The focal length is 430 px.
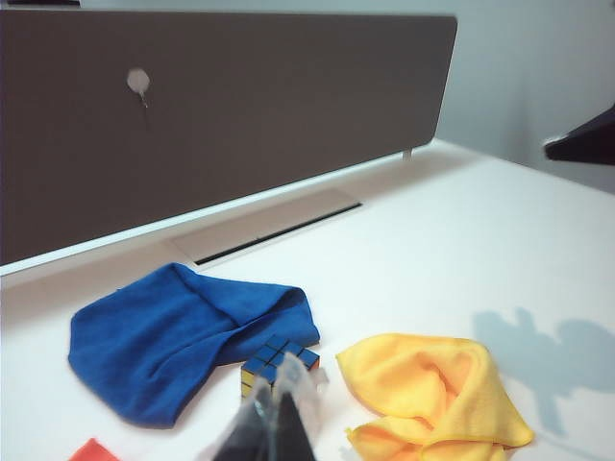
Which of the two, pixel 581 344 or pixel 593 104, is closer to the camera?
pixel 581 344

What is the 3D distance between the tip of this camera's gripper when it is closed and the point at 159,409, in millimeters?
385

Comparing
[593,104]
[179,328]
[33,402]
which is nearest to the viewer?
[33,402]

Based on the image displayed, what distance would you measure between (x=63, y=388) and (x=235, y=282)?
0.238 metres

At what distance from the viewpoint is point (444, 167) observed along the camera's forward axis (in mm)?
1118

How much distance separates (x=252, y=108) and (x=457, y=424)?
0.586 metres

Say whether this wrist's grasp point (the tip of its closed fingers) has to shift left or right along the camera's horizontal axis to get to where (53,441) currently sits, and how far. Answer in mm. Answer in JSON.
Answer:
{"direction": "left", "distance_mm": 236}

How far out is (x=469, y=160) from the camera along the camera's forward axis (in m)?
1.167

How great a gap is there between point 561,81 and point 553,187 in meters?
0.296

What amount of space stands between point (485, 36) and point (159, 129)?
3.168 ft

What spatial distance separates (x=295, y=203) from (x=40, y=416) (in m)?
0.560

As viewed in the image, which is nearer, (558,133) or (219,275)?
(219,275)

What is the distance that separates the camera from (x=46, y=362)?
48.9 cm

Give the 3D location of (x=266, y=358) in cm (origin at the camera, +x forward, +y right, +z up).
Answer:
(43.6, -4.9, -12.7)

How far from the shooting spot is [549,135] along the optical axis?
46.21 inches

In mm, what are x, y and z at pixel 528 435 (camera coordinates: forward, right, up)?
(436, 212, -203)

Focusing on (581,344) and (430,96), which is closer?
(581,344)

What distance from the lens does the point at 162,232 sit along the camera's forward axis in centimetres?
74.8

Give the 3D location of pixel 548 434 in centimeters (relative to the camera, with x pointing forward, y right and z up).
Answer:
(44.4, 23.6, -20.6)

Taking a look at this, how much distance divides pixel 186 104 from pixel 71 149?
178mm

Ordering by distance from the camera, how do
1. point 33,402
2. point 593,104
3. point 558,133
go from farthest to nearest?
1. point 558,133
2. point 593,104
3. point 33,402

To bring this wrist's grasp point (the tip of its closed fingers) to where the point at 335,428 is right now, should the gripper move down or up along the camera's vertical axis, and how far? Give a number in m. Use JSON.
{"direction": "down", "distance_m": 0.159}

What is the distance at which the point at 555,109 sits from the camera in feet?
3.753

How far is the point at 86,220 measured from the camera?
657mm

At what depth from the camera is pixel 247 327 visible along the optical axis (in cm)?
53.0

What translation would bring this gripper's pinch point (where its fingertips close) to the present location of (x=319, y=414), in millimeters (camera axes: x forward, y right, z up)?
(354, 13, -150)

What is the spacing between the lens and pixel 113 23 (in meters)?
0.568
